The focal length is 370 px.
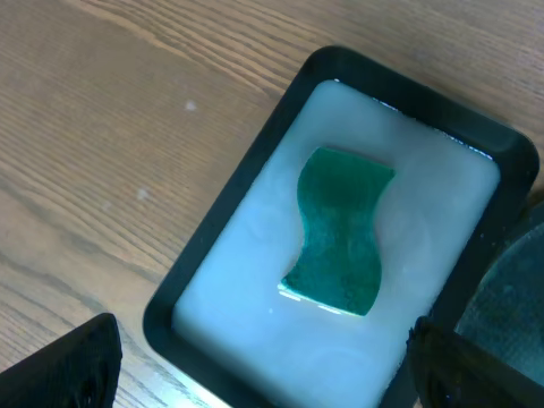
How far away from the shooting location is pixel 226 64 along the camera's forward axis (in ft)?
1.114

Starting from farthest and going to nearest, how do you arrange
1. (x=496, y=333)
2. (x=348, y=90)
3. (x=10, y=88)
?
(x=10, y=88) > (x=348, y=90) > (x=496, y=333)

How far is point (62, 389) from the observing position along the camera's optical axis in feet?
0.229

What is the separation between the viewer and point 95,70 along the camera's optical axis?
1.146 feet

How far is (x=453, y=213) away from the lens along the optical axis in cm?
29.2

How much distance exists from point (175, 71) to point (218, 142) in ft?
0.273

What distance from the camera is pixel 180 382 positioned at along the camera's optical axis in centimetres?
28.6

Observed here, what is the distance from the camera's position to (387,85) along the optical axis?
0.296 metres

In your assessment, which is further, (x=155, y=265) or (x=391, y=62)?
(x=391, y=62)

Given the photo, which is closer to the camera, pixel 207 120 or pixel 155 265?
pixel 155 265

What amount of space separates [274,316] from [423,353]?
20.8cm

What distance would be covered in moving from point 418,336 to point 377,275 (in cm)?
17.9

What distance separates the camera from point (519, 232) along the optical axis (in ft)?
0.924

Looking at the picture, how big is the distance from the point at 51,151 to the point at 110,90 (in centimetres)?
7.9

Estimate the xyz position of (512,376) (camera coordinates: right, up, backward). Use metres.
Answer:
(0.042, -0.030, -0.064)

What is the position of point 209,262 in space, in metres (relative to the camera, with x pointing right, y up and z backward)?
(-0.051, -0.047, -0.298)

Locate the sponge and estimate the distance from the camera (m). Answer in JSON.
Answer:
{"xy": [339, 230], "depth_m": 0.270}

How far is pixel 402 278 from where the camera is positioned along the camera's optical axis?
0.937 feet
